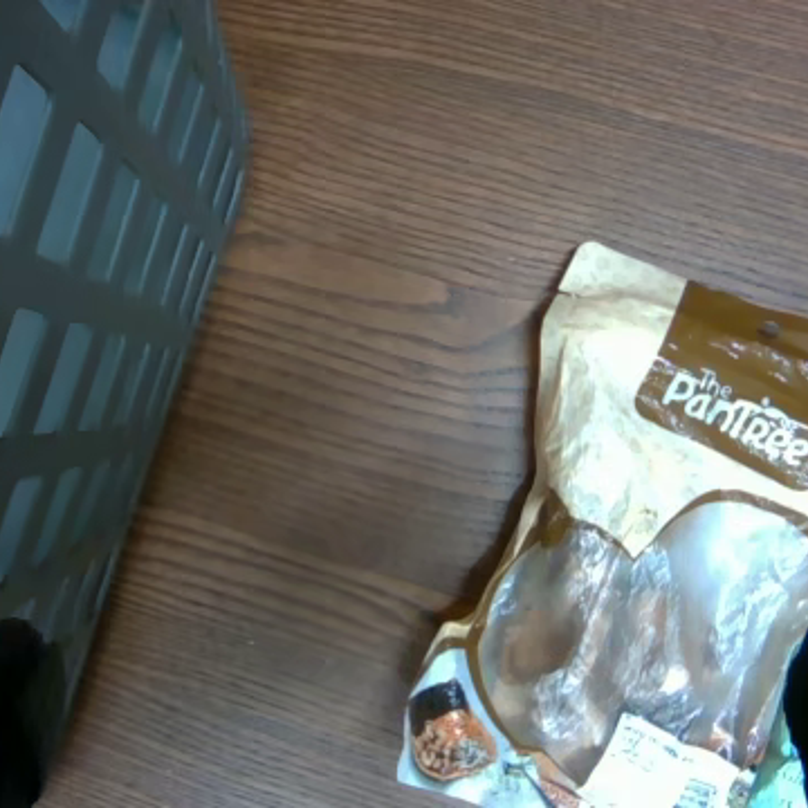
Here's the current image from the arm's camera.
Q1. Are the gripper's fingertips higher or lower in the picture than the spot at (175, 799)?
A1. Higher.

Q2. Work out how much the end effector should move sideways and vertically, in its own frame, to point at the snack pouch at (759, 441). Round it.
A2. Right by 0.13 metres; down by 0.05 metres.

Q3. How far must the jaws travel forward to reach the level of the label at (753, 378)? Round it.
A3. 0.17 metres.

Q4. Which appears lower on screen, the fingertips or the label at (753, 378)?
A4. The fingertips.

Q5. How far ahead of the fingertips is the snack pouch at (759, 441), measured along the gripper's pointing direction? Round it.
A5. 0.16 metres.

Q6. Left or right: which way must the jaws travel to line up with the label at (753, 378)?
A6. Right.

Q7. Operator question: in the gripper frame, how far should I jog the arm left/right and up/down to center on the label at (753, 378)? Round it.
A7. Right by 0.13 metres; down by 0.03 metres.

